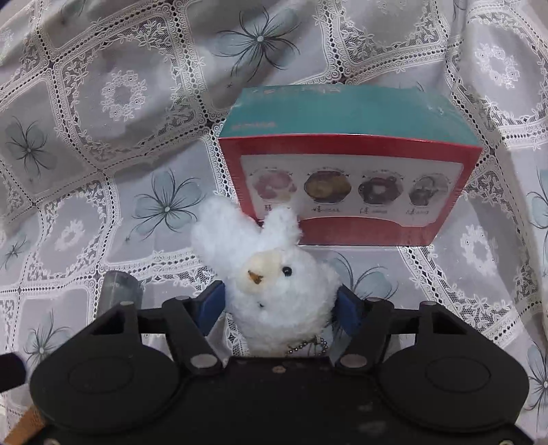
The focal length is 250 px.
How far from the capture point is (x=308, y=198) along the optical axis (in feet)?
0.47

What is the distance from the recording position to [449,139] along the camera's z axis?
102 mm

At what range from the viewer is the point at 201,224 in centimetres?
15.9

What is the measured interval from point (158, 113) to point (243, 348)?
189mm

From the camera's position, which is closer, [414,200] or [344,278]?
[414,200]

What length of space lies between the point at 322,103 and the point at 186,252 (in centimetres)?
14.1

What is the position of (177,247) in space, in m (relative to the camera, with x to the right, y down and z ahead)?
(-0.082, 0.017, 0.190)

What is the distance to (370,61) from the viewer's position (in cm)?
16.2

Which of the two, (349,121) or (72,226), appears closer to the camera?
(349,121)

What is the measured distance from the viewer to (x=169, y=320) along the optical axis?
0.07m

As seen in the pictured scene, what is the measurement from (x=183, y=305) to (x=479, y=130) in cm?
23.1

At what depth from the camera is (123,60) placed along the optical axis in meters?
0.15

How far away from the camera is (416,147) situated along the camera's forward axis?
0.11m

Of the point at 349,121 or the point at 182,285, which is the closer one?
the point at 349,121

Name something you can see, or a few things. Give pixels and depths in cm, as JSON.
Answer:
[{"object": "dark tube", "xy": [118, 291], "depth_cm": 14.0}, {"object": "teal-and-red donut box", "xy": [349, 171], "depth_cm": 12.5}, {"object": "white plush bunny", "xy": [274, 288], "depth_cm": 10.9}]

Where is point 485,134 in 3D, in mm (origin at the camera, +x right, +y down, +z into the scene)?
(159, -71, 142)

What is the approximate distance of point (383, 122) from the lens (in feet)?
0.37

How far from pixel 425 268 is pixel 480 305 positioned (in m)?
0.05
